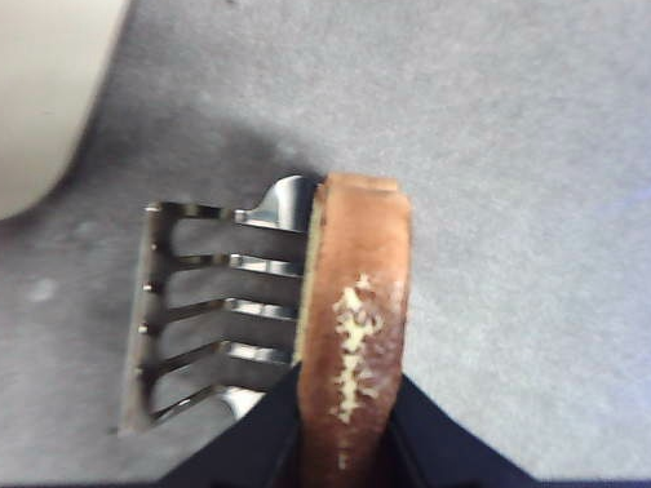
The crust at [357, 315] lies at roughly 3.6 in from the camera.
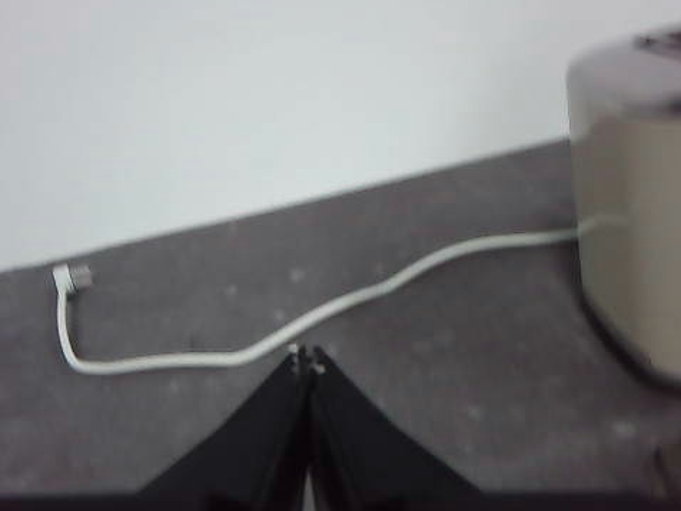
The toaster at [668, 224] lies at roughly 12.8 in from the camera.
